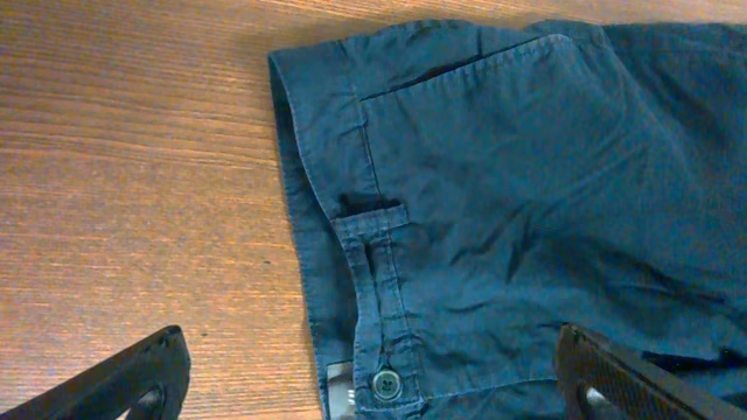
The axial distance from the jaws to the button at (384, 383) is 81 millimetres.
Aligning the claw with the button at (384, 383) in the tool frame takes 6 millimetres right and 113 millimetres down.
